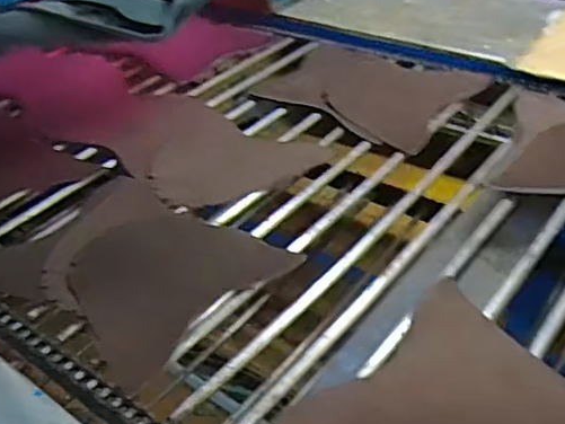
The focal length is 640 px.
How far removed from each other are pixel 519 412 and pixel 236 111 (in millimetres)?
662

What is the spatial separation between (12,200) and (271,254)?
1.362 ft

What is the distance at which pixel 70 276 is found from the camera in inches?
29.37

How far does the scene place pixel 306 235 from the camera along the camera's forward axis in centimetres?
80.1

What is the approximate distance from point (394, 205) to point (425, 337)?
237mm

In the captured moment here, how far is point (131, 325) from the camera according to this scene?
0.69m

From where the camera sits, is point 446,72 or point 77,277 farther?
point 446,72

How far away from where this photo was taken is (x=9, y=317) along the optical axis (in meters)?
0.70

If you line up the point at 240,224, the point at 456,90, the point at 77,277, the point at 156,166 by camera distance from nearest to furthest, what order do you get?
the point at 77,277 < the point at 240,224 < the point at 156,166 < the point at 456,90

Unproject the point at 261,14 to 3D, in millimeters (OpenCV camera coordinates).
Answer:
(-44, -405, 1321)

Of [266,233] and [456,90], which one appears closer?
[266,233]

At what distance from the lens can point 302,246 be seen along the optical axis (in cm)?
78.1

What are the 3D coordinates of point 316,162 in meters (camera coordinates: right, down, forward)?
(0.048, -0.070, 0.929)

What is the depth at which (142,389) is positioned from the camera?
61.9 centimetres

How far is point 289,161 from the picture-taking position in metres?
0.93

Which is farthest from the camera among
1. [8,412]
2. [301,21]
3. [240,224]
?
[301,21]

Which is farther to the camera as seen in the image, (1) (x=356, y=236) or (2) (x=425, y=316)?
(1) (x=356, y=236)

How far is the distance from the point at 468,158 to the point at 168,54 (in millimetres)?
612

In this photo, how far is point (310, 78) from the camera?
113.0 cm

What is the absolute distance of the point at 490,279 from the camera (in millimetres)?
803

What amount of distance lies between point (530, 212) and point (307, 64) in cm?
50.6

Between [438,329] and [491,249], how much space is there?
0.21 metres

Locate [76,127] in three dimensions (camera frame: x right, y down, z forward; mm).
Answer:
(-332, -135, 1020)
